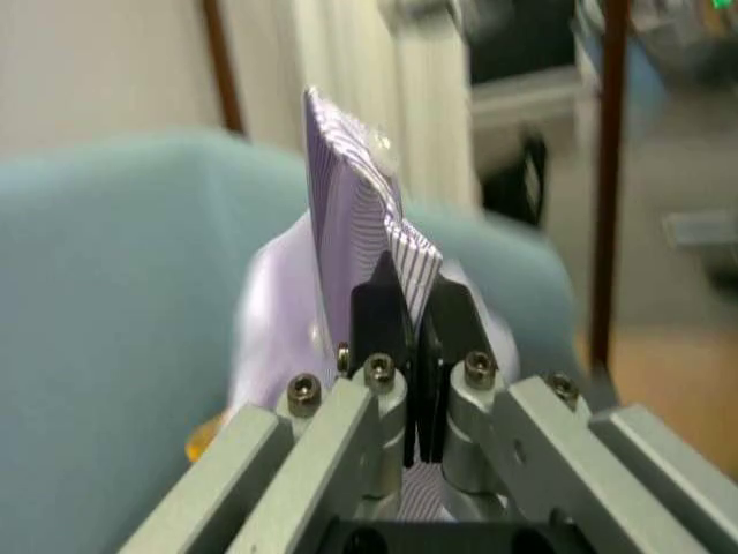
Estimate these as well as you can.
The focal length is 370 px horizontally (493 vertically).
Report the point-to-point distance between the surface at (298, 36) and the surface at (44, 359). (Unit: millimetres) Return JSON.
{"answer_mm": 914}
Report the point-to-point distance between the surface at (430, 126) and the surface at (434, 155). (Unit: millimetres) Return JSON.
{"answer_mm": 63}
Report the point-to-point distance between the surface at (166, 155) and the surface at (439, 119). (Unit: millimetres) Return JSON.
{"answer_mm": 719}
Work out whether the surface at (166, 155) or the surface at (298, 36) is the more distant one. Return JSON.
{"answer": "surface at (298, 36)"}
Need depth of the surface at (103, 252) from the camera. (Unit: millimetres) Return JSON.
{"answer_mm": 508}
